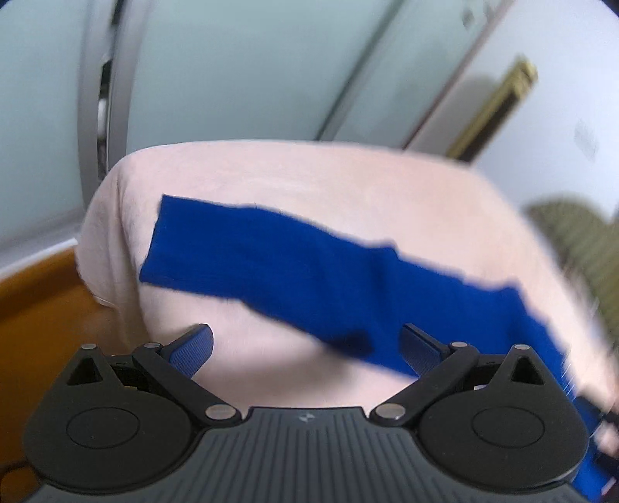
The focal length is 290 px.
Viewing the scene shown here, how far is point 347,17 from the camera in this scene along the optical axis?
0.552m

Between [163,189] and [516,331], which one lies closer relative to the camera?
[163,189]

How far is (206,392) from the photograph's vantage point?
2.62 inches

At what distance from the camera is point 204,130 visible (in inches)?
24.44

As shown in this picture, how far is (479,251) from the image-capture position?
339 millimetres

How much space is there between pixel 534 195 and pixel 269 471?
1.635 meters

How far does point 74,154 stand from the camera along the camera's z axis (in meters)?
0.393

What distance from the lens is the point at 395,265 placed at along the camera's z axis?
0.714 feet

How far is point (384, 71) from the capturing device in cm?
82.4

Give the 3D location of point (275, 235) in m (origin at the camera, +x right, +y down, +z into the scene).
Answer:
(-0.019, -0.013, 0.187)

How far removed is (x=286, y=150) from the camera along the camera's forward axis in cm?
27.0

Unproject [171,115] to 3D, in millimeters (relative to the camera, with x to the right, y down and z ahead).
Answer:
(-286, -301, 518)

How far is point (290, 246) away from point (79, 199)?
58.3cm

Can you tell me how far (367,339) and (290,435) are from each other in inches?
4.85

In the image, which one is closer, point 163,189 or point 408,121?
point 163,189

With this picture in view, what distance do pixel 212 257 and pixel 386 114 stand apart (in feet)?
3.951

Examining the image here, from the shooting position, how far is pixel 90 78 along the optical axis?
0.959 feet

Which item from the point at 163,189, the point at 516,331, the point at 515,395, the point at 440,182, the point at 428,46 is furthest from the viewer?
the point at 428,46

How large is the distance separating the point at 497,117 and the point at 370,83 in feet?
2.067

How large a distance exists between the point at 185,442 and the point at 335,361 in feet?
0.384

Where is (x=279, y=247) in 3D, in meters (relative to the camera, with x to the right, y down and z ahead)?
(-0.016, -0.005, 0.182)

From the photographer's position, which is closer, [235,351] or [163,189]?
[235,351]

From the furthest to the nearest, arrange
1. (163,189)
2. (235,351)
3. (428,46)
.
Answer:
(428,46)
(163,189)
(235,351)
